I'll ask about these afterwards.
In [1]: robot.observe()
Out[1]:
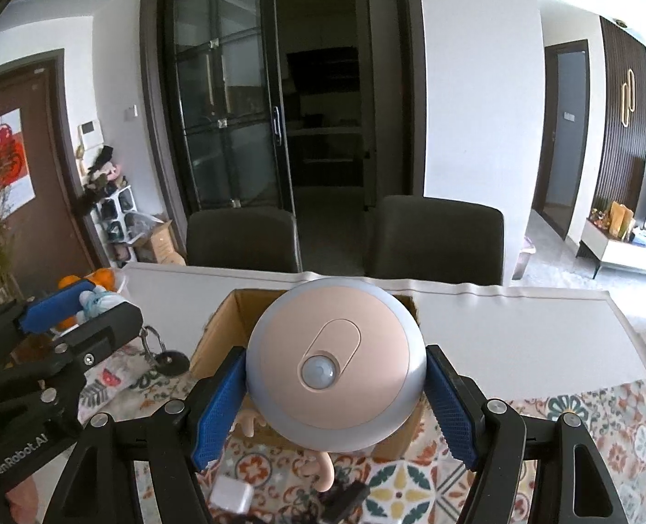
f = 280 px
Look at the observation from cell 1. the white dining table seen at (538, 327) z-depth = 43.5 centimetres
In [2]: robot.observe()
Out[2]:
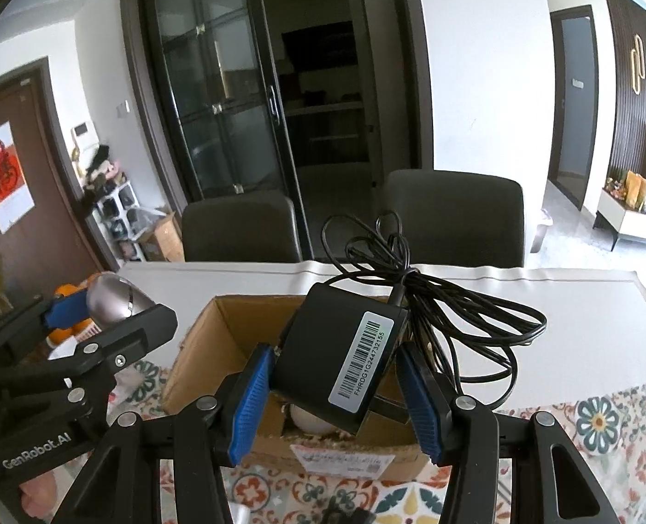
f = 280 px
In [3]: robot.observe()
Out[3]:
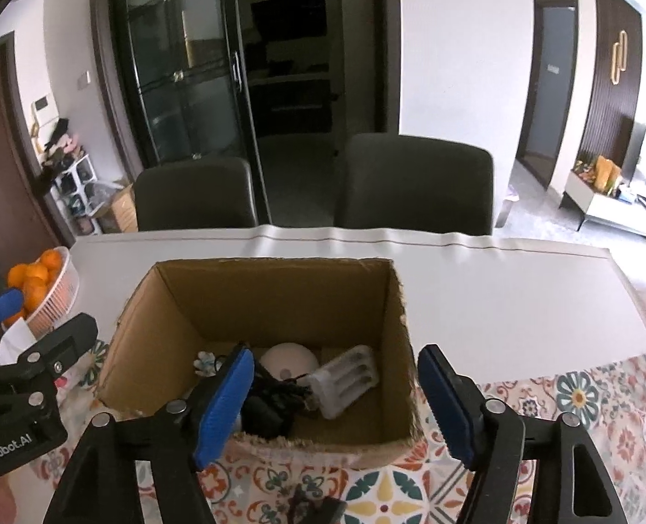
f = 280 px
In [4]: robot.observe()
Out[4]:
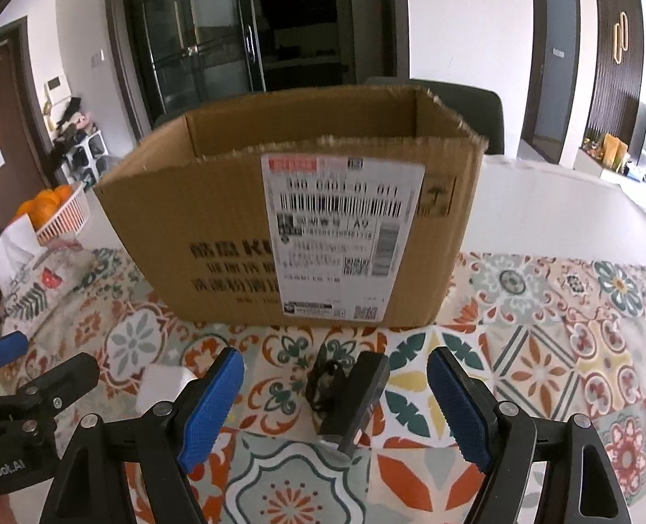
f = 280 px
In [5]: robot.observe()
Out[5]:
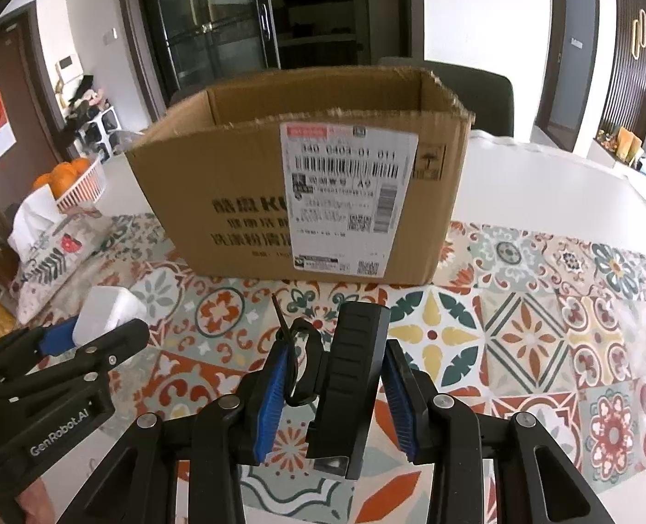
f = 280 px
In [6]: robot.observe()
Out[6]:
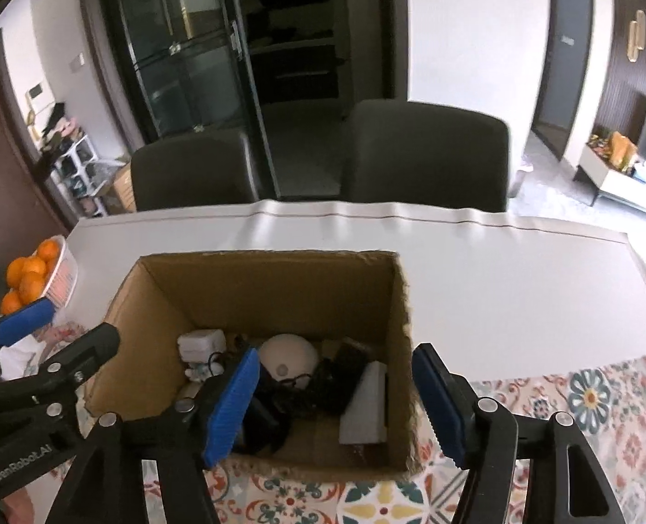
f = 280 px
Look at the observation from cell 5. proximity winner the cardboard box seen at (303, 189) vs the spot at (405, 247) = the cardboard box seen at (303, 189)
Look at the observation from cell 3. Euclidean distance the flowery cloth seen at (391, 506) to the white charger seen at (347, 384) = 14.2 centimetres
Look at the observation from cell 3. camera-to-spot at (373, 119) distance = 132.4 centimetres
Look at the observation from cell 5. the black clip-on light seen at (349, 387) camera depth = 9.6 centimetres
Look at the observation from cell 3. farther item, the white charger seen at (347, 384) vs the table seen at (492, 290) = the table
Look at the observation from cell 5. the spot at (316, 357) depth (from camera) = 11.0 centimetres
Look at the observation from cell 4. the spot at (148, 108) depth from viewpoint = 133.3 centimetres
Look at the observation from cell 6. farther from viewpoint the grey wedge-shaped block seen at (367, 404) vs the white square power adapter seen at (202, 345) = the white square power adapter
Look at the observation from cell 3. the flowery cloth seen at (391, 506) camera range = 19.6 centimetres
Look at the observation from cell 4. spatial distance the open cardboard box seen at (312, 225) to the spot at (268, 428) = 13.9 centimetres
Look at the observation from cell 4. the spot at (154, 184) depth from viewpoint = 13.7 centimetres
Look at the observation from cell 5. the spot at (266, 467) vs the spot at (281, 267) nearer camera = the spot at (266, 467)
